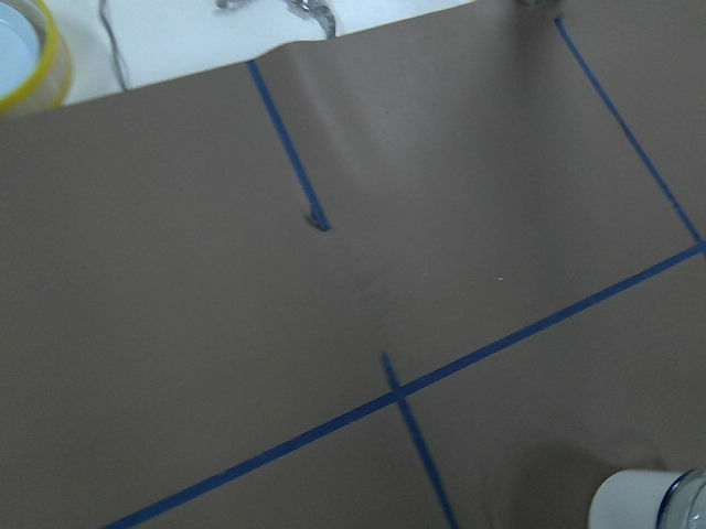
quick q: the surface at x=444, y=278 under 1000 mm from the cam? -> Yes.
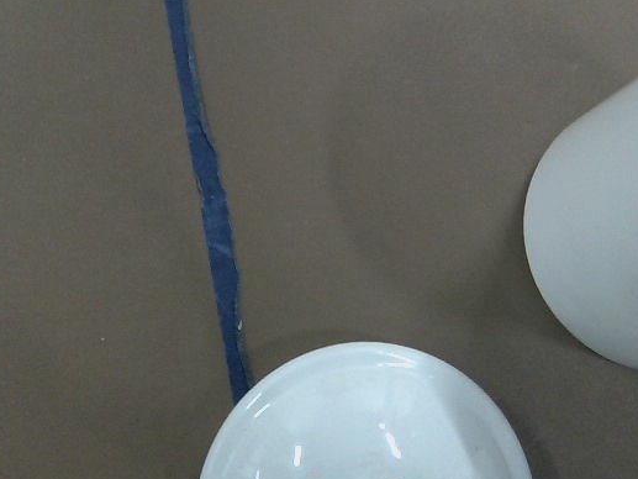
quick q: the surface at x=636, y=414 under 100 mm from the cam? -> No.
